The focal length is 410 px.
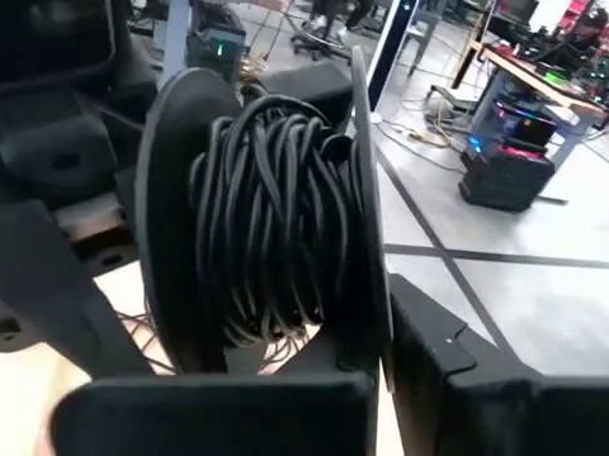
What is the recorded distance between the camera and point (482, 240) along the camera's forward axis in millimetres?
2249

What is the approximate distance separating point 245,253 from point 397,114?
3.666 metres

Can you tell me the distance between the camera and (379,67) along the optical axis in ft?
10.147

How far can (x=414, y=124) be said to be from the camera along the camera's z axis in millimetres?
3433

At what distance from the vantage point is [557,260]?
2296 mm

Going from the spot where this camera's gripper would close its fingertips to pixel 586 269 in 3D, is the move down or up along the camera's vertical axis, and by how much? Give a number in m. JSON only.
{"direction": "down", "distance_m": 0.230}

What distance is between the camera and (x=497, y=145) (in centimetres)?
248.0

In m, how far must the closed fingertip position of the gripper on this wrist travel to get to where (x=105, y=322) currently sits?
0.071

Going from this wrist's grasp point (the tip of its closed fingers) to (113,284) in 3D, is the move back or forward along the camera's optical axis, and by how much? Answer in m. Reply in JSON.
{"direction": "forward", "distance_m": 0.306}

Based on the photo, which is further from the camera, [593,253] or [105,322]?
[593,253]

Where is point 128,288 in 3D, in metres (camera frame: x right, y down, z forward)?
(-0.170, 0.059, 0.413)

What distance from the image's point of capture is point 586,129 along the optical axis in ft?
8.395

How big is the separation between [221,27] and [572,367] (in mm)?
2342

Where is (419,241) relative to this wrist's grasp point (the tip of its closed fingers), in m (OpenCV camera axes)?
(0.575, 0.050, 1.960)

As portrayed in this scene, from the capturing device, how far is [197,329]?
0.093 meters

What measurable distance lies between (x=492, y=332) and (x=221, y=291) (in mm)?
1829

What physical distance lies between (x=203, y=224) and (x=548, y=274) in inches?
97.97

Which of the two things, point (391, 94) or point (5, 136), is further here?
point (391, 94)

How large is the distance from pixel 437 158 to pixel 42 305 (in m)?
3.128

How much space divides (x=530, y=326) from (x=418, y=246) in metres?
0.631

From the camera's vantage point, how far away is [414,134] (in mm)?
3252

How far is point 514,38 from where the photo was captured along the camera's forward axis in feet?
10.313

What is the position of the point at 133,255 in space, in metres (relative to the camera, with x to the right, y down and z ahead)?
(-0.056, 0.009, 0.139)

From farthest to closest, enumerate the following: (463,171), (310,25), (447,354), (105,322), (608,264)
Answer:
(310,25) → (463,171) → (608,264) → (105,322) → (447,354)

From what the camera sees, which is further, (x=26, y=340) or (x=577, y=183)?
(x=577, y=183)

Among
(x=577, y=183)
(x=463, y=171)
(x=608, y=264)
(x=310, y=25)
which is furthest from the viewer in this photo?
(x=310, y=25)

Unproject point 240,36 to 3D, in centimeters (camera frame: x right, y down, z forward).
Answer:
(-34.3, -104.4, 223.3)
